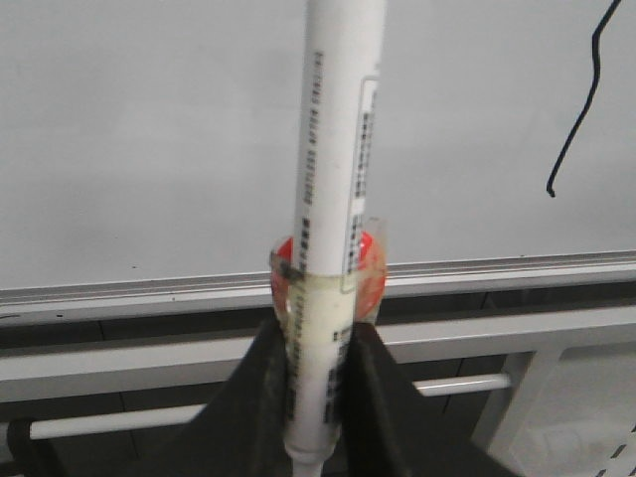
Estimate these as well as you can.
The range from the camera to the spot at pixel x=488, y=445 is 36.9 cm.
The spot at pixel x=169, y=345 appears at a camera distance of 26.0 cm.
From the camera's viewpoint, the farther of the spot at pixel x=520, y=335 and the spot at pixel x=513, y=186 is the spot at pixel x=520, y=335.
